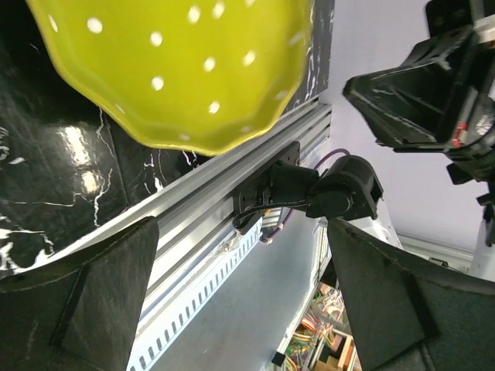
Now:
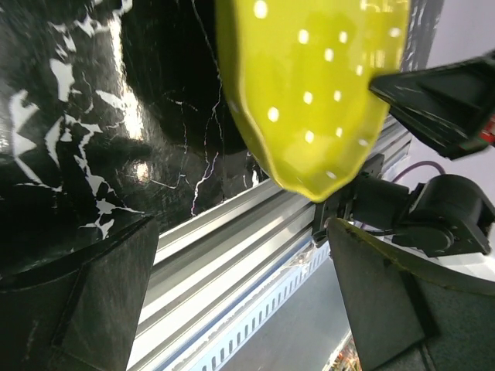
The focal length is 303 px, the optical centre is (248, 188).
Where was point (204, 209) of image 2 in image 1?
[109, 219]
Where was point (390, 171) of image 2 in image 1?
[312, 155]
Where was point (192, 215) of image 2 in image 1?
[97, 225]
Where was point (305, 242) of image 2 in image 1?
[229, 231]
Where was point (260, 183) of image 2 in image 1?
[165, 188]
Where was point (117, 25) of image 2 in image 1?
out of view
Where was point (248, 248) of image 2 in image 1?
[166, 246]
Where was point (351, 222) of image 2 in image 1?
[273, 207]
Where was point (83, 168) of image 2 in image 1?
out of view
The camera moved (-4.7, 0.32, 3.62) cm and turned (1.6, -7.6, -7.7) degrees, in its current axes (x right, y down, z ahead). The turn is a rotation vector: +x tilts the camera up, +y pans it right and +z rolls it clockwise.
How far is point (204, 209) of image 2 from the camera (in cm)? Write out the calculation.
In image 1: (109, 219)
Lens distortion: small
Without the rotation = (109, 219) rotated by (-1.6, 7.6, 7.7) degrees = (152, 210)
Disparity in x = 152 - 204 = -52 px
Pixels from centre = 152 - 248 = -96 px
Depth = (focal length * move right - pixels from centre * move ahead) / disparity = (303 * (-4.7) - (-96) * 3.62) / (-52) = (-1424.1 - (-347.52)) / (-52) = -1076.58 / (-52) = 20.7 cm
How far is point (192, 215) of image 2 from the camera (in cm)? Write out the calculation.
In image 1: (97, 225)
Lens distortion: small
Without the rotation = (97, 225) rotated by (-1.6, 7.6, 7.7) degrees = (140, 214)
Disparity in x = 140 - 192 = -52 px
Pixels from centre = 140 - 248 = -108 px
Depth = (focal length * move right - pixels from centre * move ahead) / disparity = (303 * (-4.7) - (-108) * 3.62) / (-52) = (-1424.1 - (-390.96)) / (-52) = -1033.14 / (-52) = 19.9 cm
